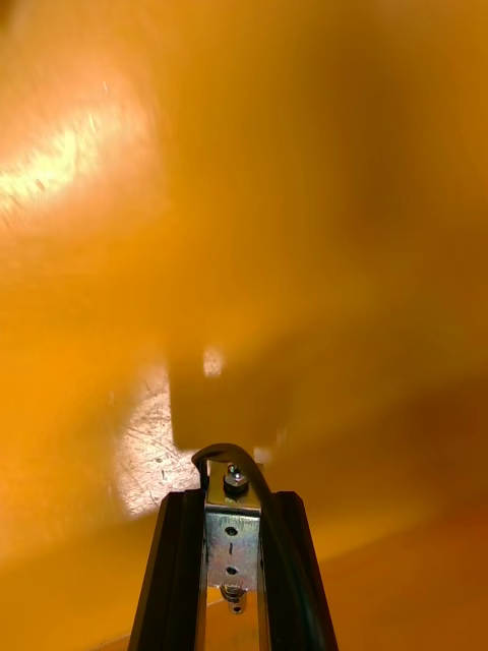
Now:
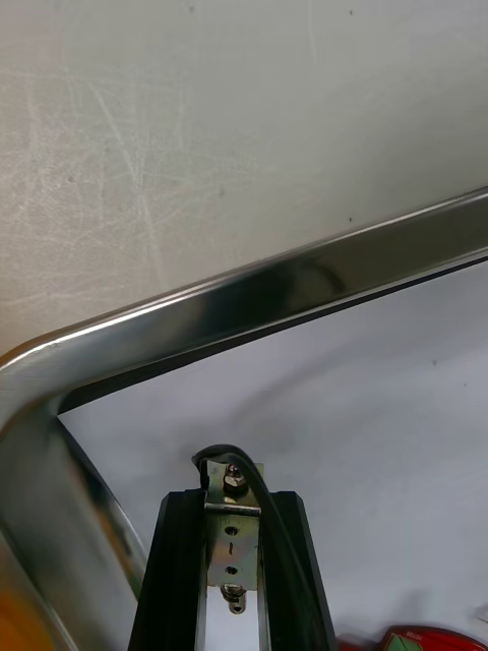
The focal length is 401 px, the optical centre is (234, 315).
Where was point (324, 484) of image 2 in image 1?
out of view
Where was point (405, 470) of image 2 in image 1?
out of view
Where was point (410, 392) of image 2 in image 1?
out of view
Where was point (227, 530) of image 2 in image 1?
moved
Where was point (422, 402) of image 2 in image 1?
out of view
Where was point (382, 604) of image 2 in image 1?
out of view
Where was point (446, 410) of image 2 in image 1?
out of view
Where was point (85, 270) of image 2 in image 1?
out of view
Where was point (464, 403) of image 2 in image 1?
out of view
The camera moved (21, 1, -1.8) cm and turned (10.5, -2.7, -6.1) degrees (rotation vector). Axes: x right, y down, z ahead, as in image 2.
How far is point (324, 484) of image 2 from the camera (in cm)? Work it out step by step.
In image 1: out of view, so can't triangulate
Estimated depth ≈ 12.4 cm
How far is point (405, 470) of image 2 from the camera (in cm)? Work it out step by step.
In image 1: out of view, so can't triangulate
Estimated depth ≈ 12.3 cm
